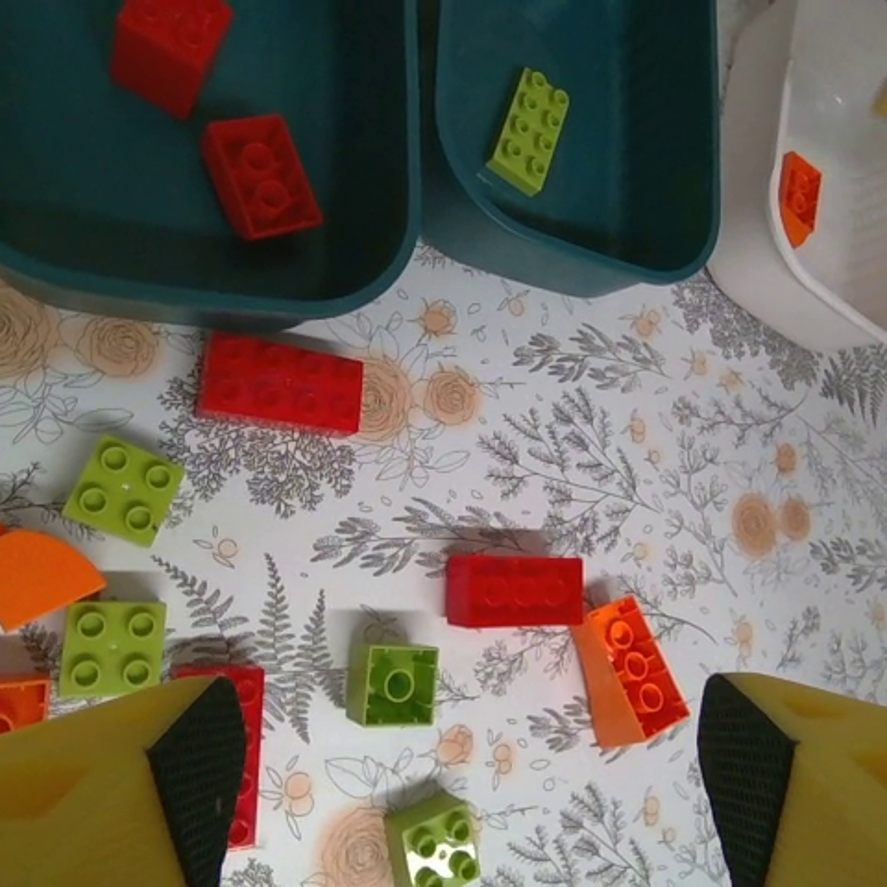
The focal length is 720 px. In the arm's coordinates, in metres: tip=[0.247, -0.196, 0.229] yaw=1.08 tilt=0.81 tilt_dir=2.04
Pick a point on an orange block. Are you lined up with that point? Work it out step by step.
Orange block: pixel (34, 573)
Going straight down, the gripper lands at: (179, 627)
Error right in the image ≈ -0.051 m
Error up in the image ≈ 0.021 m
Image right, in the arm's axes = (cos(yaw), sin(yaw)) = (cos(1.08), sin(1.08)) = (0.471, 0.882)
Image up, in the arm's axes = (-sin(yaw), cos(yaw)) = (-0.882, 0.471)
Move = error right × image right + error up × image up = -0.051 × (0.471, 0.882) + 0.021 × (-0.882, 0.471) = (-0.043, -0.035) m
New position = tip + move = (0.247, -0.196) + (-0.043, -0.035) = (0.204, -0.231) m
Distance to move = √((-0.043)² + (-0.035)²) = 0.055 m
Lined up (within 0.02 m)? 0.055 ≥ 0.02, so no
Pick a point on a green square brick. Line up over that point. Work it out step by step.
Green square brick: pixel (128, 485)
Going straight down, the gripper lands at: (179, 627)
Error right in the image ≈ -0.024 m
Error up in the image ≈ 0.052 m
Image right, in the arm's axes = (cos(yaw), sin(yaw)) = (cos(1.08), sin(1.08)) = (0.471, 0.882)
Image up, in the arm's axes = (-sin(yaw), cos(yaw)) = (-0.882, 0.471)
Move = error right × image right + error up × image up = -0.024 × (0.471, 0.882) + 0.052 × (-0.882, 0.471) = (-0.057, 0.003) m
New position = tip + move = (0.247, -0.196) + (-0.057, 0.003) = (0.190, -0.193) m
Distance to move = √((-0.057)² + 0.003²) = 0.057 m
Lined up to begin with (within 0.02 m)? 0.057 ≥ 0.02, so no
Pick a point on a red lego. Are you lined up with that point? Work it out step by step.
Red lego: pixel (259, 176)
Going straight down, the gripper lands at: (179, 627)
Error right in the image ≈ 0.016 m
Error up in the image ≈ 0.178 m
Image right, in the arm's axes = (cos(yaw), sin(yaw)) = (cos(1.08), sin(1.08)) = (0.471, 0.882)
Image up, in the arm's axes = (-sin(yaw), cos(yaw)) = (-0.882, 0.471)
Move = error right × image right + error up × image up = 0.016 × (0.471, 0.882) + 0.178 × (-0.882, 0.471) = (-0.149, 0.098) m
New position = tip + move = (0.247, -0.196) + (-0.149, 0.098) = (0.098, -0.098) m
Distance to move = √((-0.149)² + 0.098²) = 0.178 m
Lined up (within 0.02 m)? 0.178 ≥ 0.02, so no
